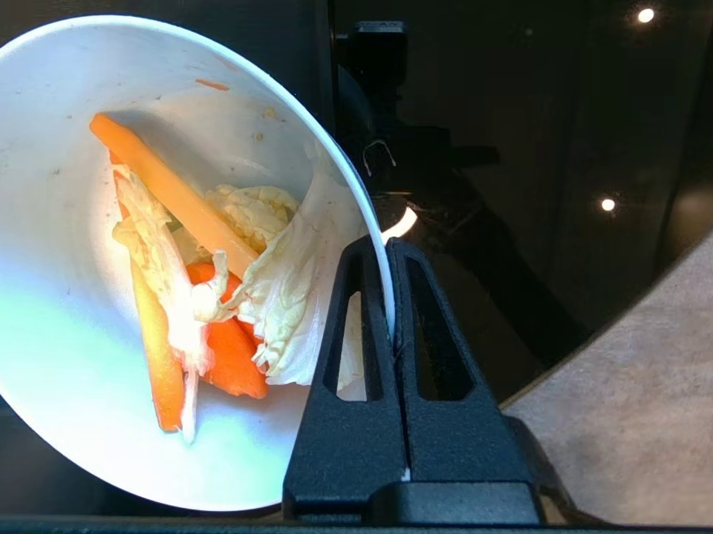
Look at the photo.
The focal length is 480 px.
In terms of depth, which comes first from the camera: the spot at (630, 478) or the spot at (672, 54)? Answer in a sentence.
Checking the spot at (630, 478) against the spot at (672, 54), the one with less depth is the spot at (672, 54).
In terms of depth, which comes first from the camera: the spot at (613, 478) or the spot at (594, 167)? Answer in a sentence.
Checking the spot at (613, 478) against the spot at (594, 167), the one with less depth is the spot at (594, 167).
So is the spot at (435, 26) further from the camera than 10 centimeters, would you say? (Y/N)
Y
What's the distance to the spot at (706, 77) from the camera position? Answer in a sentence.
The distance from the camera to the spot at (706, 77) is 18.9 centimeters.
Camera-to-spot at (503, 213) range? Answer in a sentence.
From where the picture was taken, the spot at (503, 213) is about 21.4 centimeters away.
